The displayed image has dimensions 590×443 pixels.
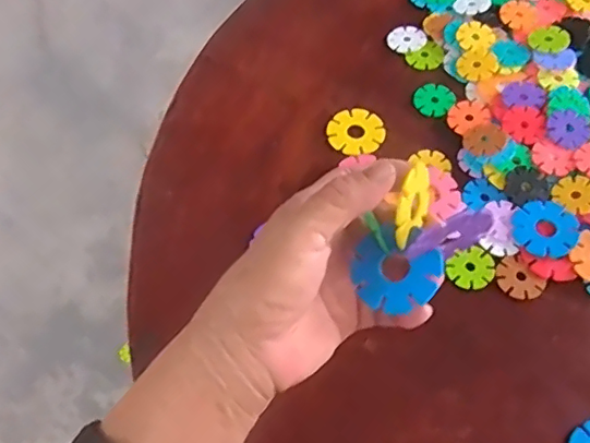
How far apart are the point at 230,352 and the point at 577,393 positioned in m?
0.223

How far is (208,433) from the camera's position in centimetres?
26.2

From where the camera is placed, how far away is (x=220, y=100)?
0.485m

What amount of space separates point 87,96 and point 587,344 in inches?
39.90

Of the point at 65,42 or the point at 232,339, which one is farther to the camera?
the point at 65,42

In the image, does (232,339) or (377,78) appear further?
(377,78)

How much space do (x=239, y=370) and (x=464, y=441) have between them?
6.45 inches

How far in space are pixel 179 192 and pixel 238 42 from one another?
15.4cm

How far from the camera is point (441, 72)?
1.611 feet

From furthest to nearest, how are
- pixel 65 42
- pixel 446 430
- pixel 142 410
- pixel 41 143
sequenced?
pixel 65 42, pixel 41 143, pixel 446 430, pixel 142 410

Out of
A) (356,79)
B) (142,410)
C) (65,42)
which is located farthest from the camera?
(65,42)

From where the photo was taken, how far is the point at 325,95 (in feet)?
1.595

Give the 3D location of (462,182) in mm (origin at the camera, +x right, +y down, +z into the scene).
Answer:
(122, -28, 439)

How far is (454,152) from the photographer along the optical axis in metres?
0.452

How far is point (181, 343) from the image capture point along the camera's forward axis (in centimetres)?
26.6

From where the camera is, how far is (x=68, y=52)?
1.233m

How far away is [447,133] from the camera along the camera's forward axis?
1.511 feet

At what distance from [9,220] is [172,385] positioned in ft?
3.007

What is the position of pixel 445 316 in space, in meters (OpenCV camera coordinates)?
(0.097, 0.061, 0.389)

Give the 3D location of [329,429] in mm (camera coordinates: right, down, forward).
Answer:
(20, 121, 353)

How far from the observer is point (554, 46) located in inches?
18.93

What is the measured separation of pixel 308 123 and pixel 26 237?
2.472 feet

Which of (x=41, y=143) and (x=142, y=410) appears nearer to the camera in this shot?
(x=142, y=410)
